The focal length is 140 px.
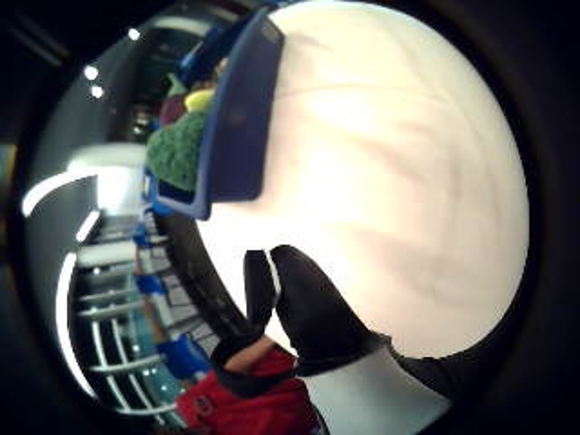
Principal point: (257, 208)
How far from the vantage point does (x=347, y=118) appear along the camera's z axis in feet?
0.396

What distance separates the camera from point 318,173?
0.489 feet

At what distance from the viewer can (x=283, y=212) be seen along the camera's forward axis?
7.12 inches

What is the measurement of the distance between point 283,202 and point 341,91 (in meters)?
0.158

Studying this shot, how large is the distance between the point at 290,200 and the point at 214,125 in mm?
120

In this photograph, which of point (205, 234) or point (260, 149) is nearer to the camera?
point (260, 149)

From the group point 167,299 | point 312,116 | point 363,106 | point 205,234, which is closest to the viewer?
point 363,106

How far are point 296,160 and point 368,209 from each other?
100mm

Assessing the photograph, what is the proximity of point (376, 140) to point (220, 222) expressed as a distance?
0.895 feet

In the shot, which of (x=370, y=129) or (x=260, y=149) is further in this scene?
(x=260, y=149)

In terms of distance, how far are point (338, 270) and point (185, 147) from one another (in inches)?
8.52

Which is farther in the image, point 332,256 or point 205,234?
point 205,234

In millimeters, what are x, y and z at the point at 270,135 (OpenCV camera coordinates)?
(19, -105, 186)

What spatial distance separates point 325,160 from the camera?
0.143m

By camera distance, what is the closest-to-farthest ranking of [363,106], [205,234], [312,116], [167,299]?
1. [363,106]
2. [312,116]
3. [205,234]
4. [167,299]

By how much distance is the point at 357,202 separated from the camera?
124 mm

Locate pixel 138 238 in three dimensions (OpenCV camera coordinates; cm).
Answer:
(-261.2, 66.1, 244.5)

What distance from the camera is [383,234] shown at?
0.354 ft

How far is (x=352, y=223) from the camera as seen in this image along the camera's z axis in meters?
0.128

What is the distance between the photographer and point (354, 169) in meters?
0.124

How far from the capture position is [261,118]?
6.49 inches

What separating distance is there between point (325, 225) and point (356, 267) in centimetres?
5.8

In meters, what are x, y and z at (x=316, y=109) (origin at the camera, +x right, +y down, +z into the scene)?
(0.071, -0.121, 0.142)
